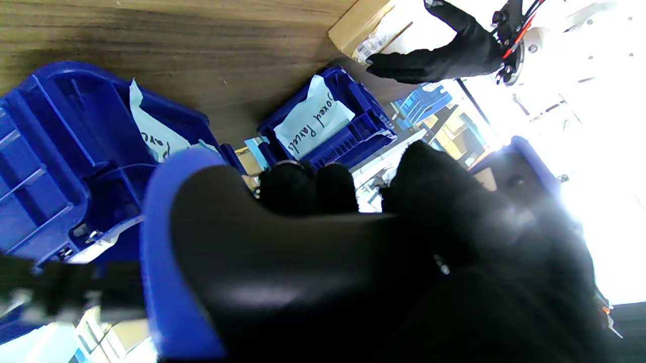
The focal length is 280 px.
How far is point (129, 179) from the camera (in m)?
0.19
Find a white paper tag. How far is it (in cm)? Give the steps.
Position in the image: (319, 116)
Endpoints: (281, 143), (333, 98)
Size in the image = sqrt((333 - 281)^2 + (143 - 98)^2) = 69 px
Real size ≈ 12.6 cm
Depth = focal length * real size / size in the image = 280 * 12.6 / 69 = 51.1 cm
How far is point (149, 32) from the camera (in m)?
0.24
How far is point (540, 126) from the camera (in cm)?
265.8
